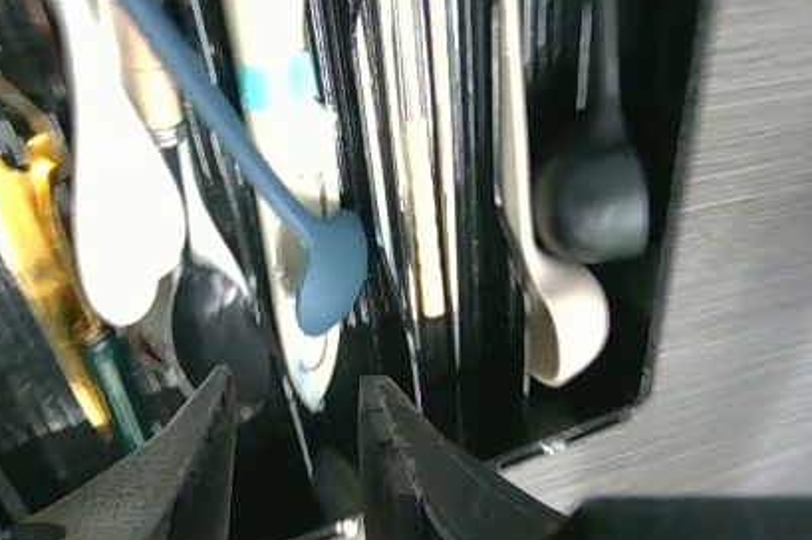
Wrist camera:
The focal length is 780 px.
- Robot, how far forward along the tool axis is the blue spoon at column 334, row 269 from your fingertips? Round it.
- 0.07 metres
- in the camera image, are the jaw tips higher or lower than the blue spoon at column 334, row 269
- lower
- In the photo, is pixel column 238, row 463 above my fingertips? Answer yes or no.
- no
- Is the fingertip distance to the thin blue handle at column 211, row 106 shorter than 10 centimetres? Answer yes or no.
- yes
